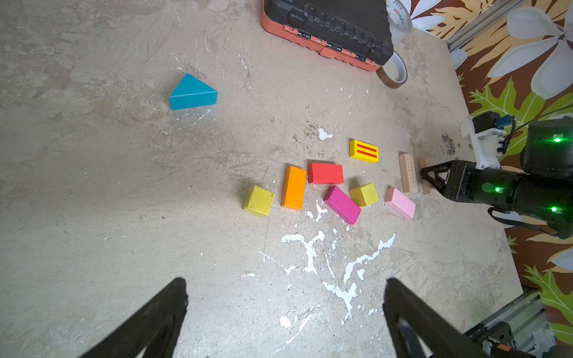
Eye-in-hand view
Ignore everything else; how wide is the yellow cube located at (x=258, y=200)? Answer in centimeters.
I'd put it at 3.3 cm.
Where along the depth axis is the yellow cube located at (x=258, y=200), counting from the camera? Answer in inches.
It's about 10.0 in away.
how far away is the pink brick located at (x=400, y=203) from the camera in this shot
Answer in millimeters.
Estimated at 377 mm.
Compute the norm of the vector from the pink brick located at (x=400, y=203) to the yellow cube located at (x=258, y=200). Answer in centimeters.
About 27.8 cm, straight-line.
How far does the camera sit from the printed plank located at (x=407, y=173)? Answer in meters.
Around 0.409 m.
